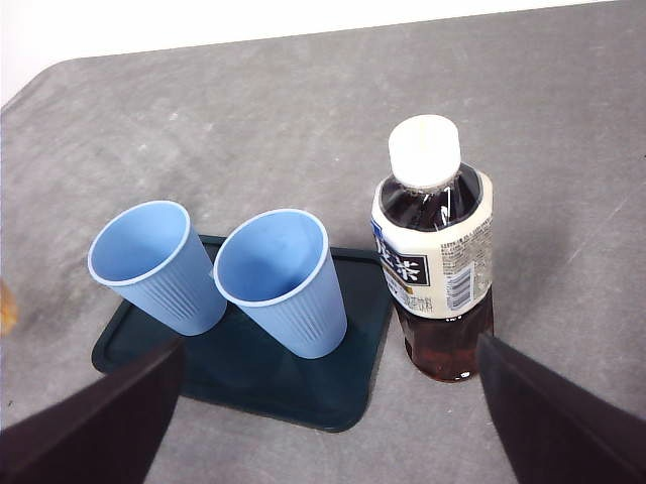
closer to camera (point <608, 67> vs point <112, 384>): Point <112, 384>
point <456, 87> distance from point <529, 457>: 52.1 centimetres
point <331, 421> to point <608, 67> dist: 47.7 centimetres
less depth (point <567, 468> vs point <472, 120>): Point <567, 468>
